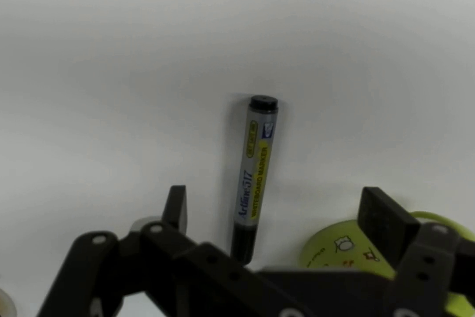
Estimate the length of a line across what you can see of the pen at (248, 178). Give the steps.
Real size ≈ 1.8 cm
Edges: (238, 177), (265, 181)
Size in pixels = √((265 − 238)² + (181 − 177)²) = 27 px
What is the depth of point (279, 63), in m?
0.196
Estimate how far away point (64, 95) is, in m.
0.212
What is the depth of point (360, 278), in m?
0.094
